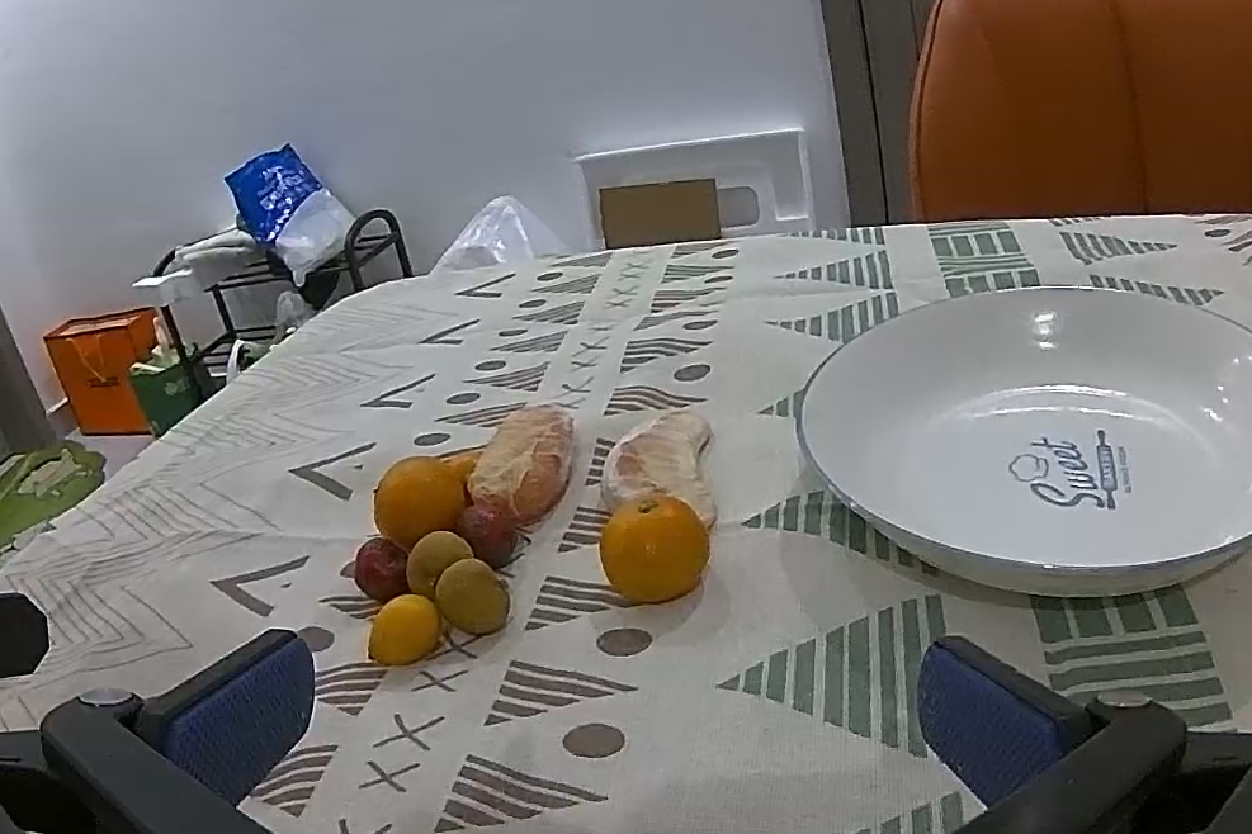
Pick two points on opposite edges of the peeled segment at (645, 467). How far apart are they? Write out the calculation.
Real size ≈ 4.3 cm
Opposite edges: (604, 467), (705, 467)
Size in the image = 705 − 604 = 101 px
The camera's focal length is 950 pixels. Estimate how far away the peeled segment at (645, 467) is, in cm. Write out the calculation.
Depth = focal length × real size / size in the image = 950 × 4.3 / 101 = 40.4 cm
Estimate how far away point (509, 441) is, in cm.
41.0
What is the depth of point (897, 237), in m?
0.596
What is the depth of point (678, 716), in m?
0.278
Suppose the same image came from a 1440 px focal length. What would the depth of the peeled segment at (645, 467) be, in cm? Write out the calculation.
Depth = focal length × real size / size in the image = 1440 × 4.3 / 101 = 61.3 cm
